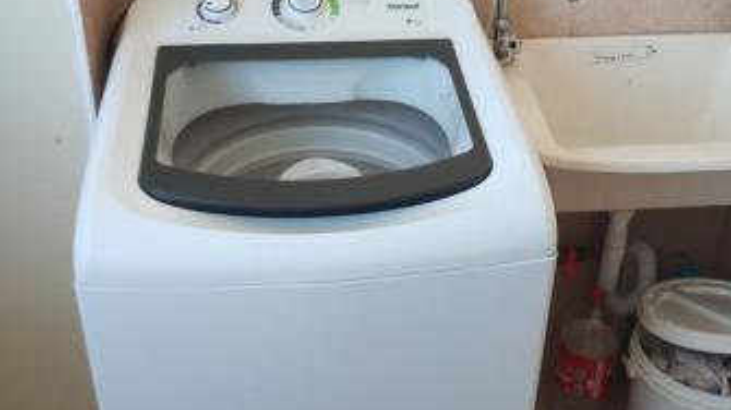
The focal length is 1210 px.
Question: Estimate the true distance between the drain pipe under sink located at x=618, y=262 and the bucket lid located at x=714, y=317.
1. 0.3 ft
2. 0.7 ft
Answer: 2

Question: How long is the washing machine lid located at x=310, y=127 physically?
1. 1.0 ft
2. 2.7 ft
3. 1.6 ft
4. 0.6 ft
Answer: 3

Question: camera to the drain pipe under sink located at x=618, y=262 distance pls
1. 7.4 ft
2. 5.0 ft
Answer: 1

